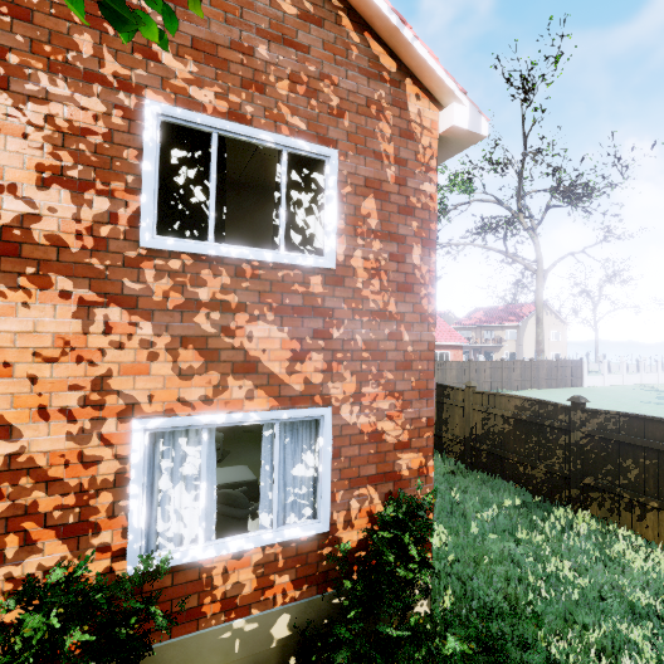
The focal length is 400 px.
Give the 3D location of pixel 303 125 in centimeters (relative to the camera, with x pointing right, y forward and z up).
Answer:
(-31, 457, 235)

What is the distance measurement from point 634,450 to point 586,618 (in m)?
3.54

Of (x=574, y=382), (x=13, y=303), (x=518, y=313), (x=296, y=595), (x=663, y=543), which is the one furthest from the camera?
(x=518, y=313)

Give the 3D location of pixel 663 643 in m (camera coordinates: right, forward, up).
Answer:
(3.78, 4.37, -3.54)

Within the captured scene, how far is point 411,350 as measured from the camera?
5.15 meters

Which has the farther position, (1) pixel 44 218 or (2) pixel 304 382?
(2) pixel 304 382

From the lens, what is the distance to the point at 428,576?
15.5 feet

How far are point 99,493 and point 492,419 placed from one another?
9168 millimetres

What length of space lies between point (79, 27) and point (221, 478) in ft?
21.1

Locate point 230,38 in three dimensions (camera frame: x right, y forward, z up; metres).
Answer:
(-1.04, 4.25, 3.07)

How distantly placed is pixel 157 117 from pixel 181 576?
14.5ft

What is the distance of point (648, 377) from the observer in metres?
38.8

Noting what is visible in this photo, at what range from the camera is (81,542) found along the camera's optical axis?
3.70 m

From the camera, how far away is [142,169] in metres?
3.89

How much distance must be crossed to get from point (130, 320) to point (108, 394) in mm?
691

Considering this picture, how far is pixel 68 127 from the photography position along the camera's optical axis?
145 inches

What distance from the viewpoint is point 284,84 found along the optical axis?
4.49 meters

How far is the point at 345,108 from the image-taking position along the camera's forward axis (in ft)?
15.7

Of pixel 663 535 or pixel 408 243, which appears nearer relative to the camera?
pixel 408 243

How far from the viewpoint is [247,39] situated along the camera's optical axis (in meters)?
4.32

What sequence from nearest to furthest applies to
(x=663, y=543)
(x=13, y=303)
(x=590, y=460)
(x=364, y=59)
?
(x=13, y=303)
(x=364, y=59)
(x=663, y=543)
(x=590, y=460)

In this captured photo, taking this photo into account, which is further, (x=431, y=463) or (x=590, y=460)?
(x=590, y=460)

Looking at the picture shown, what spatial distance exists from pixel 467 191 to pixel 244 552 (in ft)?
160
